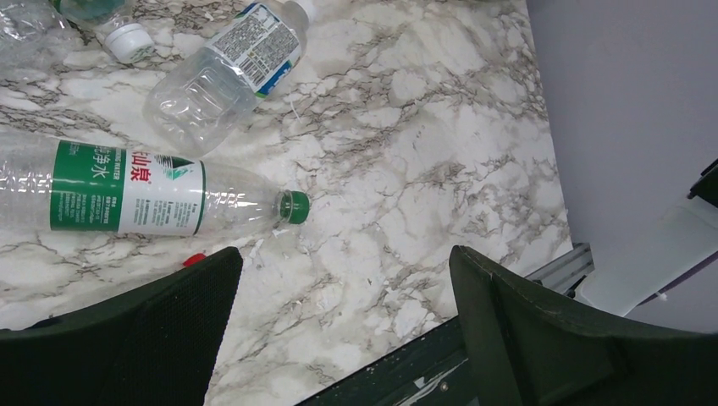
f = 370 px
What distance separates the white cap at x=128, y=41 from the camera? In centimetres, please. 27.3 centimetres
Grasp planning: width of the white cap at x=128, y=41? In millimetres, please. 29 millimetres
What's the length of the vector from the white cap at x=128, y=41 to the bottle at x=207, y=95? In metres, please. 0.067 metres
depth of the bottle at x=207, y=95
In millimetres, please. 287 millimetres
